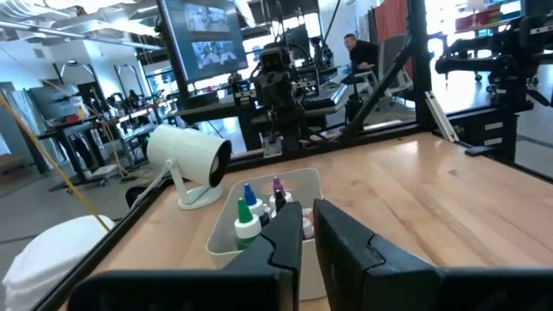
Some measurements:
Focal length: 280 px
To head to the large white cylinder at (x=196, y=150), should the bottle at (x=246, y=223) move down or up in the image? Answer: up
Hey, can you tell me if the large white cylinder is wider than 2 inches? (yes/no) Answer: yes
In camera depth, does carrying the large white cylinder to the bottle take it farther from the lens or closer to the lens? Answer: closer
